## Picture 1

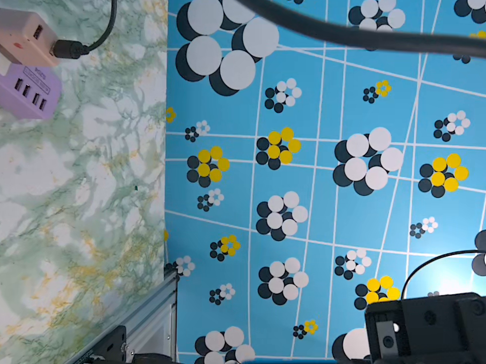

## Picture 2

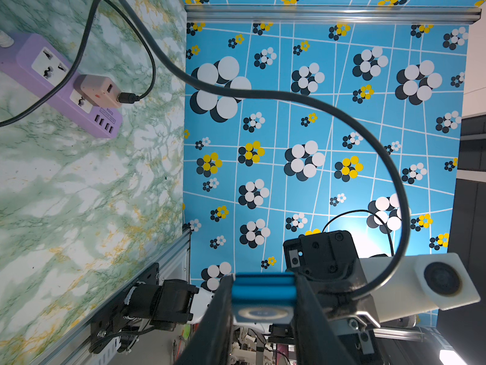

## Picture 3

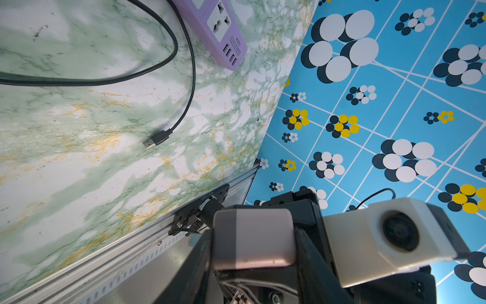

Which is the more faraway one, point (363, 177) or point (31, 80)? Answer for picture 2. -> The farther one is point (363, 177).
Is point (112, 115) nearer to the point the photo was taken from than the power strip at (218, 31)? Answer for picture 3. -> Yes
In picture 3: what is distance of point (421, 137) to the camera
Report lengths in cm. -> It's roughly 50.6 cm from the lens.
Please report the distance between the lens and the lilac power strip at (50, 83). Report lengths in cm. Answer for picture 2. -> That's 27.5 cm.
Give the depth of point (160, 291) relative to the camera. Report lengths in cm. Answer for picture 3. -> Its depth is about 47.9 cm.
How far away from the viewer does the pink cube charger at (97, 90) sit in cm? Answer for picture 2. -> 29.8 cm.
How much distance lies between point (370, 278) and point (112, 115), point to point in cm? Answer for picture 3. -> Close to 28.0 cm.
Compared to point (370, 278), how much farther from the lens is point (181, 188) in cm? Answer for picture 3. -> by 26.1 cm
